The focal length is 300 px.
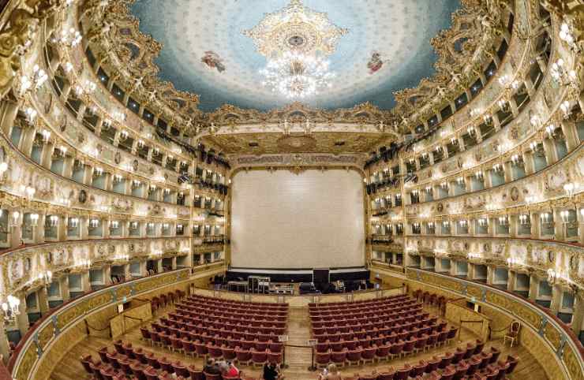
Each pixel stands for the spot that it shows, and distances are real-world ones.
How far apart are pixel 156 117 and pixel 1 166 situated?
16365 millimetres

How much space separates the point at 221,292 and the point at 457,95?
67.8 ft

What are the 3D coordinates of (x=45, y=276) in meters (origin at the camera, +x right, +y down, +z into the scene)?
(-8.95, 3.14, 11.02)

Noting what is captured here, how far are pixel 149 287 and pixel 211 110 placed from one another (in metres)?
13.8

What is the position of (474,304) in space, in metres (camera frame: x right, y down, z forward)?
(9.95, 6.25, 16.53)

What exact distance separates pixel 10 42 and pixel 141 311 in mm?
15505

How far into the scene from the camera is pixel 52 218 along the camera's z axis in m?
13.4

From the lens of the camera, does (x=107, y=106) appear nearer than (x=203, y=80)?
Yes

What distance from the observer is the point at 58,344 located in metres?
11.5

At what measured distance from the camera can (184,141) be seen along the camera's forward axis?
1017 inches

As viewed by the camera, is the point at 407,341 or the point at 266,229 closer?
the point at 407,341

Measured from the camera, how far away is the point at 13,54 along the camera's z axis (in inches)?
212

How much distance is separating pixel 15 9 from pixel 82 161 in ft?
38.2

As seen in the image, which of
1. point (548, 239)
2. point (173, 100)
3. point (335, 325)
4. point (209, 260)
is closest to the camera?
point (548, 239)

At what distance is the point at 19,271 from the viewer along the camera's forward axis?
30.5 ft

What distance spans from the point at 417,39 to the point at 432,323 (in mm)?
14597

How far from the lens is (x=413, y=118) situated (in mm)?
23672

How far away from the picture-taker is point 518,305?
42.4 feet

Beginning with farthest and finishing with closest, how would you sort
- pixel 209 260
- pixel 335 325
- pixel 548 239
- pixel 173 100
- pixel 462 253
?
pixel 209 260 > pixel 173 100 > pixel 462 253 > pixel 335 325 > pixel 548 239

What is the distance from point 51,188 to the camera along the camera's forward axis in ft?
40.8

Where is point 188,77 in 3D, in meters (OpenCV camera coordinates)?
(-6.78, -7.34, 19.81)

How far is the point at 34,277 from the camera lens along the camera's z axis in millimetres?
10398

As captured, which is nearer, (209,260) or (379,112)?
(379,112)
